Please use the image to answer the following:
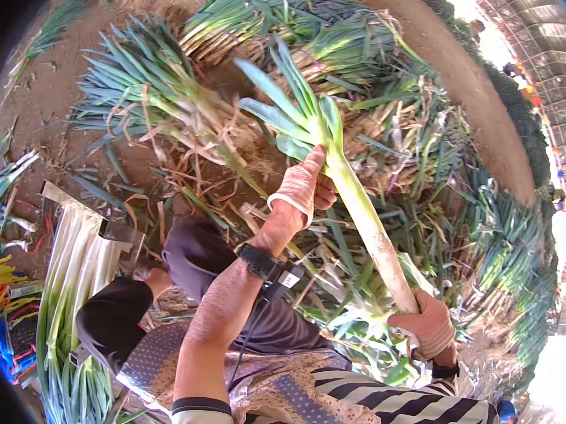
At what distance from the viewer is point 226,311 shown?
0.835ft

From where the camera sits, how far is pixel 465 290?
3.338ft

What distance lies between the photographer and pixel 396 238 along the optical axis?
0.79 m

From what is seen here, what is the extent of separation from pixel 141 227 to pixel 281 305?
599 mm

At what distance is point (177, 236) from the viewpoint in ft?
0.92

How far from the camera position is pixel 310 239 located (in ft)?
2.53

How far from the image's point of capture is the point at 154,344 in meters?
0.31

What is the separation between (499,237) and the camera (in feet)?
3.06

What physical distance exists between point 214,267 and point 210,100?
0.64 m

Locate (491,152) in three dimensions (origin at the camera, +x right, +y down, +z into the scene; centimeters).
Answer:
(239.1, -72.8, 158.1)

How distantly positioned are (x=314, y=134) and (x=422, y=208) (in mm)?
917

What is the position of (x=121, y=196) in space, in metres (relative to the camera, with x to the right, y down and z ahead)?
(-0.593, -0.062, 0.639)

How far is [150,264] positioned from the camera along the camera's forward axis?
593 millimetres

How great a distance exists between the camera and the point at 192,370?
20.8cm

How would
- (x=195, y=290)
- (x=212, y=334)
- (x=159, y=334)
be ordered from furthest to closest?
(x=159, y=334), (x=195, y=290), (x=212, y=334)

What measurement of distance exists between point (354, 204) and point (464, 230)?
140.5cm

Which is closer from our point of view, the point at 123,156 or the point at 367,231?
the point at 367,231

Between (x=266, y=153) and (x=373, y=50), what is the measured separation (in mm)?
754

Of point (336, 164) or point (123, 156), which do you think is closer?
point (336, 164)

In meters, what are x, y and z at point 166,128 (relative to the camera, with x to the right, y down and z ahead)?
(-0.420, -0.298, 0.659)

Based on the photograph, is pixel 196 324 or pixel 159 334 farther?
pixel 159 334

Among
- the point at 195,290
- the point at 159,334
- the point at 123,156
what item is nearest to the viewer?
the point at 195,290

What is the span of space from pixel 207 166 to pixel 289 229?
55.7cm
